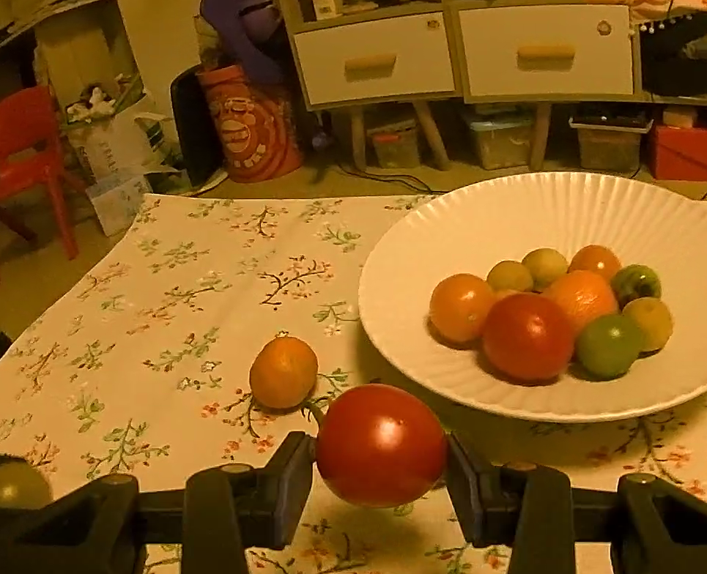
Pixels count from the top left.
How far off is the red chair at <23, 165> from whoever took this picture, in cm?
~144.4 cm

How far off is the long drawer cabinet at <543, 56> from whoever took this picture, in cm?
~101.7 cm

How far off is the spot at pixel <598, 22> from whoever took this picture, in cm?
~92.5 cm

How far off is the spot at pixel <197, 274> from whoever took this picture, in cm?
~41.4 cm

